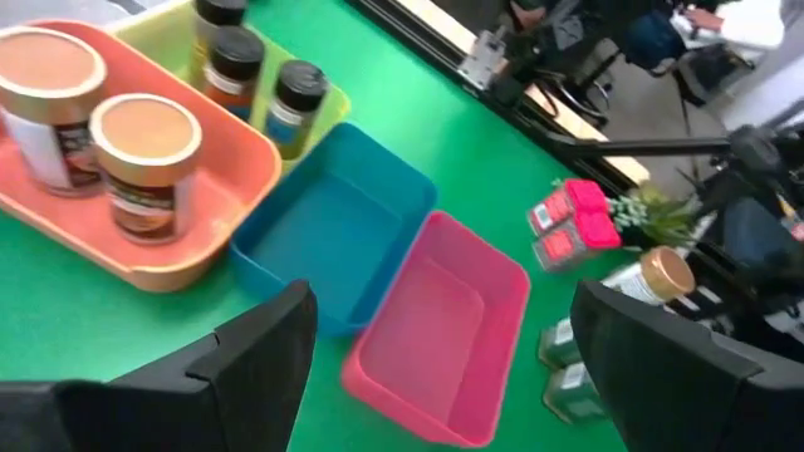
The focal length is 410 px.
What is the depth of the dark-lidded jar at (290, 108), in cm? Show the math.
Actual size ≈ 3.9 cm
Edges: (273, 101), (314, 118)
Size in the image = sqrt((314 - 273)^2 + (118 - 101)^2) = 44 px
Depth = focal length * actual size / size in the image = 410 * 3.9 / 44 = 36.3 cm
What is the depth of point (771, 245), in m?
1.71
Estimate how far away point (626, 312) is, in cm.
8.3
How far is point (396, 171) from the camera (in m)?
0.43
